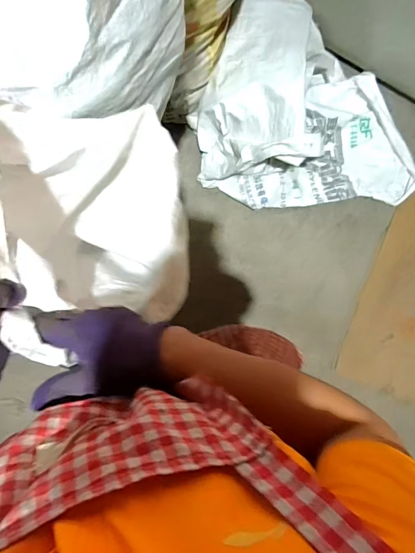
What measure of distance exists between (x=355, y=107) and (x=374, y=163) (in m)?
0.21

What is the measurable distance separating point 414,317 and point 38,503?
1410mm

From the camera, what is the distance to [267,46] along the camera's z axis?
42.22 inches

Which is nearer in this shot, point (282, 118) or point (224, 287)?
point (282, 118)

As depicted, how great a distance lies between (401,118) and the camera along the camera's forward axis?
4.558 feet

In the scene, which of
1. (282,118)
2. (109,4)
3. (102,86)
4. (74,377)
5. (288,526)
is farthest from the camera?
(282,118)

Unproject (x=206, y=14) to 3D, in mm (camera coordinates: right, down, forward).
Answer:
(-3, -639, 880)

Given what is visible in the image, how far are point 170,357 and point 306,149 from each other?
0.89 m

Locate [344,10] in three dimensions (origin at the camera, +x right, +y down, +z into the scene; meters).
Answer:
(0.430, -0.843, 1.163)

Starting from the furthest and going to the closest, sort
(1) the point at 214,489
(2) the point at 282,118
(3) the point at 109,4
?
(2) the point at 282,118 → (3) the point at 109,4 → (1) the point at 214,489

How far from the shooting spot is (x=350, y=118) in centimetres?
130.6

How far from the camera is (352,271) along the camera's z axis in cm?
131.2

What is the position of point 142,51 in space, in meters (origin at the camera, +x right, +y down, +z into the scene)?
(-0.094, -0.324, 0.516)

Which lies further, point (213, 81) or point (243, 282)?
point (243, 282)

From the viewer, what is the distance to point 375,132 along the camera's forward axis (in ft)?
4.31

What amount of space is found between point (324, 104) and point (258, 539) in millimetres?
1424

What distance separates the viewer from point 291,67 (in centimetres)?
103.0

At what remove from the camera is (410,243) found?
1.32 m

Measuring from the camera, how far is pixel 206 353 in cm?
33.5

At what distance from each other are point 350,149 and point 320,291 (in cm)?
53.7

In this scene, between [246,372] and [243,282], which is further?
[243,282]

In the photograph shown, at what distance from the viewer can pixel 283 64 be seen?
1.04 meters

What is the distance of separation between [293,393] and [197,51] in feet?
3.25
